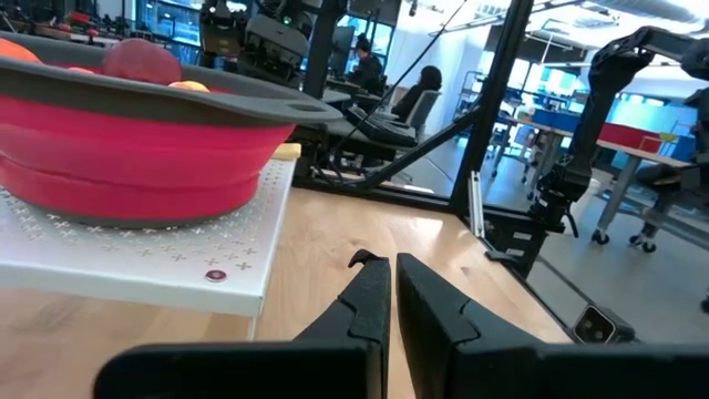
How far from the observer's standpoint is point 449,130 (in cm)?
77.6

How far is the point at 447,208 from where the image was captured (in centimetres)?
82.6

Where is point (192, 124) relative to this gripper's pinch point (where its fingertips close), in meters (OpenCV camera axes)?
(-0.083, -0.054, 0.047)

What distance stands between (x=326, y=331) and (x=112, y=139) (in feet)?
0.470

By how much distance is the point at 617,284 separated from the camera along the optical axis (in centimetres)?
311.1

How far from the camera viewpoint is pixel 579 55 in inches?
189.97

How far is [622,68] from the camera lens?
0.738 m

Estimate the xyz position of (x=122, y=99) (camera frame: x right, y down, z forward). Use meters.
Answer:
(-0.094, -0.042, 0.142)

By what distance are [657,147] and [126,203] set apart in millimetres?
4577

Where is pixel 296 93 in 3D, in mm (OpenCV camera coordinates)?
(-49, -88, 288)

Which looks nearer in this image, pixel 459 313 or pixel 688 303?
pixel 459 313

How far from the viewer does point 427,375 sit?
0.075 m

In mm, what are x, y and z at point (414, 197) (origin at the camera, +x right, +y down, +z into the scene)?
(133, -13, 830)

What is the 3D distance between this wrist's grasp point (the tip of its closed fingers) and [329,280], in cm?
35.0

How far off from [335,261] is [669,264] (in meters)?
4.875

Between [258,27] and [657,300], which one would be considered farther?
[657,300]

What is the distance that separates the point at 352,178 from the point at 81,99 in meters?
0.688

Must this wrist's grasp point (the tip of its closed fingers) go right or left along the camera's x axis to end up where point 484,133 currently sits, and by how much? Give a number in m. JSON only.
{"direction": "right", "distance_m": 0.264}

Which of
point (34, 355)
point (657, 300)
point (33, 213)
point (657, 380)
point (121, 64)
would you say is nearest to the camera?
point (657, 380)

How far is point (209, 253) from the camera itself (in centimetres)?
19.2

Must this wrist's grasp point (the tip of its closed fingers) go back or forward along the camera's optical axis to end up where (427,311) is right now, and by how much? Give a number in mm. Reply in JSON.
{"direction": "back", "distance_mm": 37}

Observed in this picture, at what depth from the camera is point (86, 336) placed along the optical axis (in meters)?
0.290

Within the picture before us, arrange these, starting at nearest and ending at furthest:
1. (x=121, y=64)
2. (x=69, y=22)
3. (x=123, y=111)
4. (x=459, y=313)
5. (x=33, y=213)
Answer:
(x=459, y=313) < (x=123, y=111) < (x=33, y=213) < (x=121, y=64) < (x=69, y=22)

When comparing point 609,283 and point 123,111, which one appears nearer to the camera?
point 123,111

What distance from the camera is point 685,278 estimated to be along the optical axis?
11.696 feet

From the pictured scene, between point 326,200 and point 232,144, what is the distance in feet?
1.809

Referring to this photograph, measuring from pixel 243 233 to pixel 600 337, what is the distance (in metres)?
0.412
